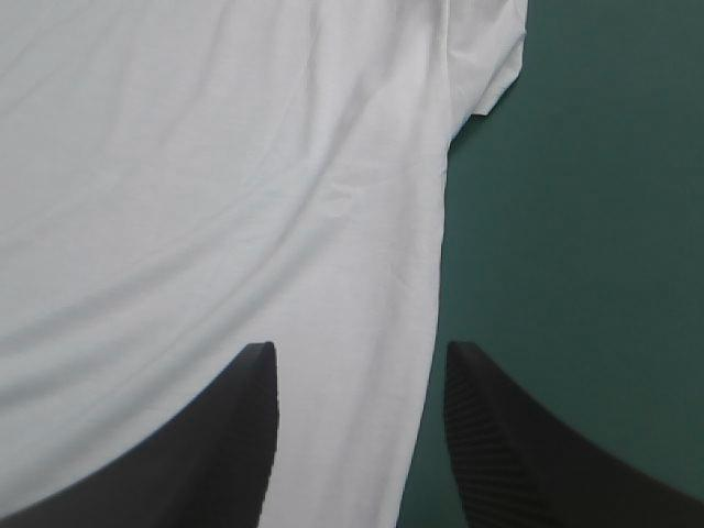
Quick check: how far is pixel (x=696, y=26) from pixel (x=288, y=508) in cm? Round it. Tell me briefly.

Looks like 42 centimetres.

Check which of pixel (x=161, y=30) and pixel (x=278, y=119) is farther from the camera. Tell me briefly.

Farther: pixel (x=161, y=30)

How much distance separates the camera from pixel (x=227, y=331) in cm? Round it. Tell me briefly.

Roughly 31 centimetres from the viewpoint.

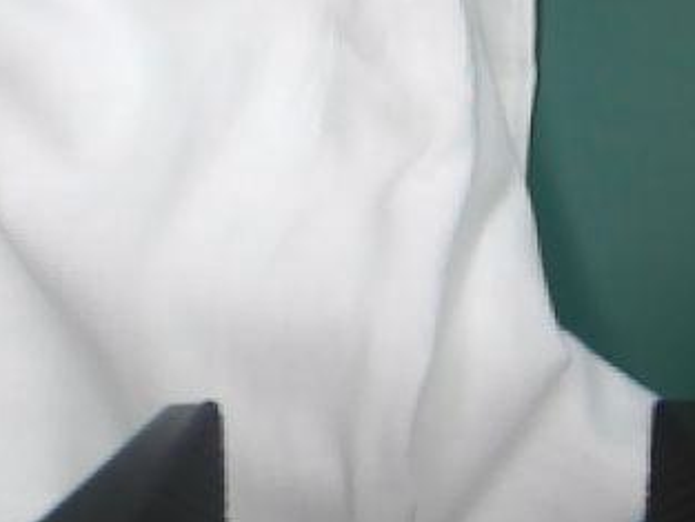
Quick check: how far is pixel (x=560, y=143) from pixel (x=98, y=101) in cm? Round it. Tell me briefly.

Looks like 11 centimetres.

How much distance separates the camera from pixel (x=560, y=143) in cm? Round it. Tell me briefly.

Roughly 23 centimetres from the viewpoint.

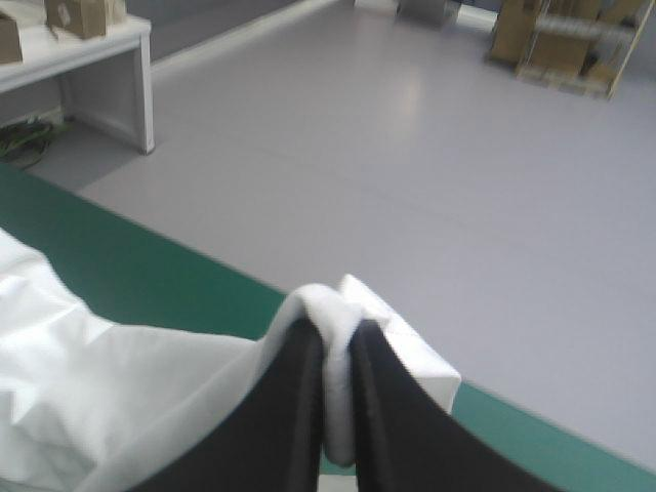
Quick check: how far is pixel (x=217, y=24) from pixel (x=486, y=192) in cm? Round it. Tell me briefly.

Looks like 284 centimetres.

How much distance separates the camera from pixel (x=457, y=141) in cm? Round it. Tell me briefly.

Roughly 317 centimetres from the viewpoint.

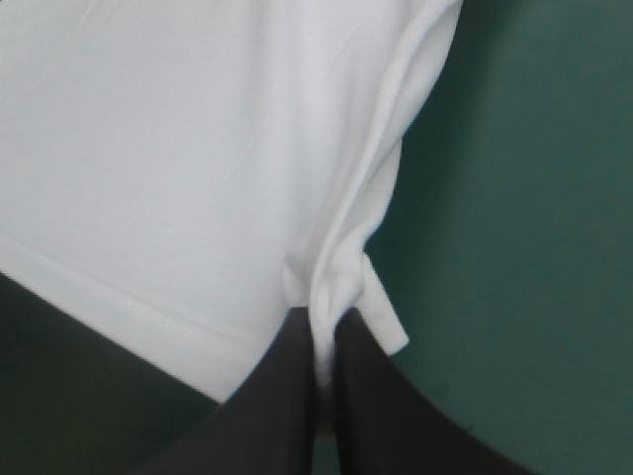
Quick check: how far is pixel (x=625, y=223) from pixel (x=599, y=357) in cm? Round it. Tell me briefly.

Looks like 9 centimetres.

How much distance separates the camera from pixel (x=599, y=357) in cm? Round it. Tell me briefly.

Roughly 28 centimetres from the viewpoint.

